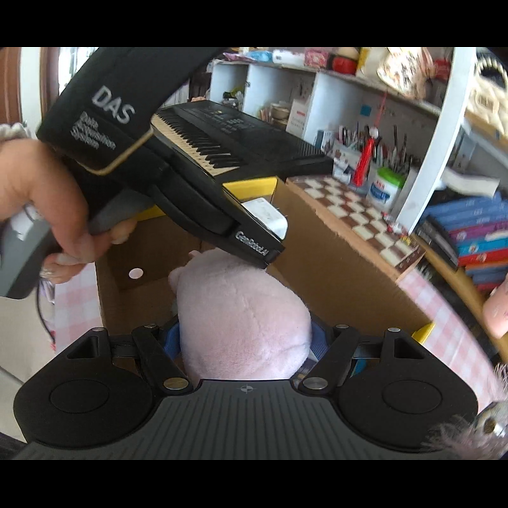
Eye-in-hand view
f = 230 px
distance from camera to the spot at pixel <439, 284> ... 0.381m
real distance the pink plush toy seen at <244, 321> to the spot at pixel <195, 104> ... 1.183m
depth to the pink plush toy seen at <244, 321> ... 0.100m
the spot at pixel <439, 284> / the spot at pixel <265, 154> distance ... 0.509m
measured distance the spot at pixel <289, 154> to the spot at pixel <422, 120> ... 0.452m
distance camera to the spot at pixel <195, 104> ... 0.963m
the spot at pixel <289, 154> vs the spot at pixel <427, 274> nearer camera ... the spot at pixel <427, 274>
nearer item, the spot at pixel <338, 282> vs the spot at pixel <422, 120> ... the spot at pixel <338, 282>
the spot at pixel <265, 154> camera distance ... 0.542m
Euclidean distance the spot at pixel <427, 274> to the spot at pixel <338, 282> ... 0.353m
